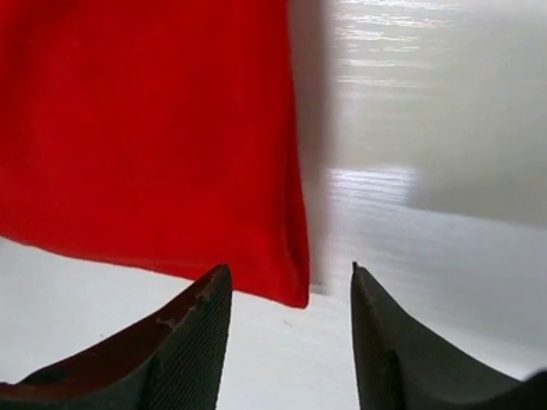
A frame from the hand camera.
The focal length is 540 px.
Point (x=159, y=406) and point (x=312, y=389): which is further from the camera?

point (x=312, y=389)

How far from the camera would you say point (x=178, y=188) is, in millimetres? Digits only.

190

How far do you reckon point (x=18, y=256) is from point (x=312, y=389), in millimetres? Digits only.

162

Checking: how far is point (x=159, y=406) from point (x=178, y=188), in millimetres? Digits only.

114

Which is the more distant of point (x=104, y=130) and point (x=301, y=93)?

point (x=104, y=130)

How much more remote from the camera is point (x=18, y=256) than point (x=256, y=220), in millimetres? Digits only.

98

